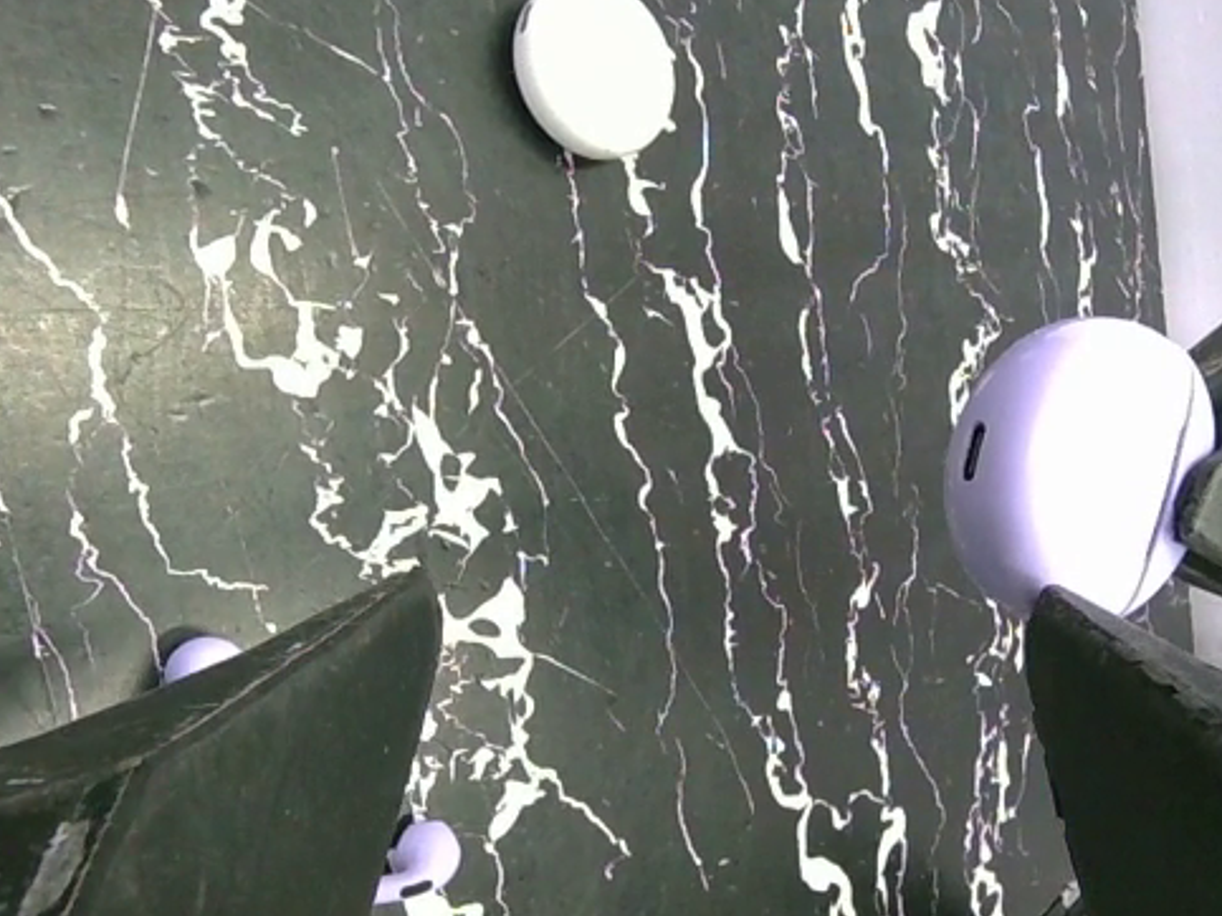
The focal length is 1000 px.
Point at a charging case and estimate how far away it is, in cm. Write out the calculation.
Position in the image: (1086, 426)
Endpoints: (1041, 590), (1117, 319)
Size in pixels = sqrt((1117 - 1041)^2 + (590 - 319)^2) = 281 px
True size: about 4.3 cm
Depth = focal length * true size / size in pixels = 1000 * 4.3 / 281 = 15.3 cm
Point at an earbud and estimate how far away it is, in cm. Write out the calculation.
Position in the image: (421, 861)
Endpoints: (413, 896), (436, 821)
Size in pixels = sqrt((436 - 413)^2 + (896 - 821)^2) = 78 px
True size: about 1.8 cm
Depth = focal length * true size / size in pixels = 1000 * 1.8 / 78 = 23.1 cm
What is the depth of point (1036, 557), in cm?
14.7
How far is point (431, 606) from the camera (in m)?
0.15
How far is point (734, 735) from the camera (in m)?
0.33
